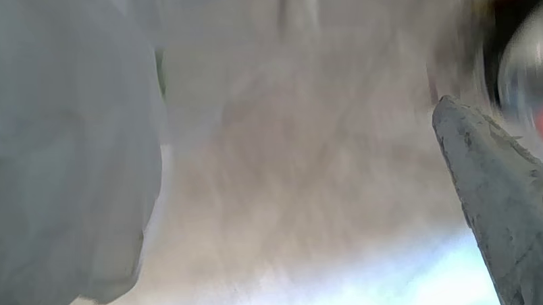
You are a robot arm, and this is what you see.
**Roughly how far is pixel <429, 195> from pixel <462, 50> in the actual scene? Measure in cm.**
Approximately 31.0 cm.

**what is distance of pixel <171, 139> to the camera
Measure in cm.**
The depth is 50.8 cm.

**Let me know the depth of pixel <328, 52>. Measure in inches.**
Pixel <328, 52> sits about 20.1 in away.

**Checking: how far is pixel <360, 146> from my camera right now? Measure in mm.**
It's roughly 643 mm from the lens.

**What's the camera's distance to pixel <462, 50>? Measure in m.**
0.560 m from the camera.

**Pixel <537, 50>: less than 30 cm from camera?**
no

